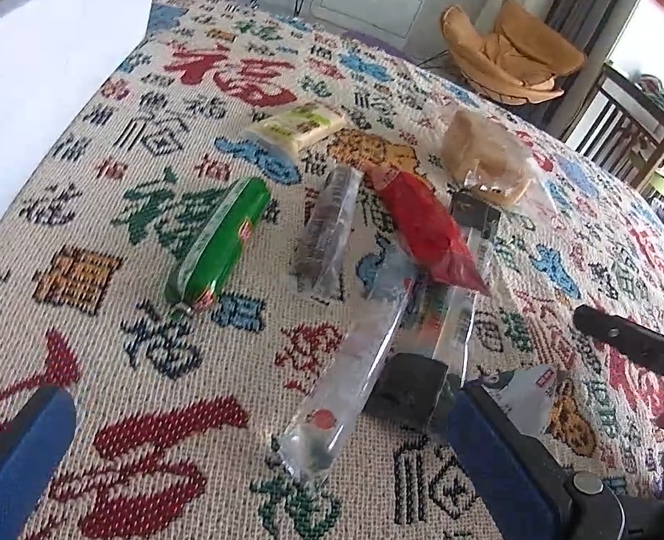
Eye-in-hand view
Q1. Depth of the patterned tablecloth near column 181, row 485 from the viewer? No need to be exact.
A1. It's 13 centimeters away.

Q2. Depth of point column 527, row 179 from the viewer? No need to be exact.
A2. It's 35 centimeters away.

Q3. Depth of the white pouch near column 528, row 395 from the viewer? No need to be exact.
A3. It's 18 centimeters away.

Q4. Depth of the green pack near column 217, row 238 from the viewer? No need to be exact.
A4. It's 19 centimeters away.

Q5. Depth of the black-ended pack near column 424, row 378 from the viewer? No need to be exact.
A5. It's 19 centimeters away.

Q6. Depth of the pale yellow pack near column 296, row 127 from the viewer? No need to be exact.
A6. It's 30 centimeters away.

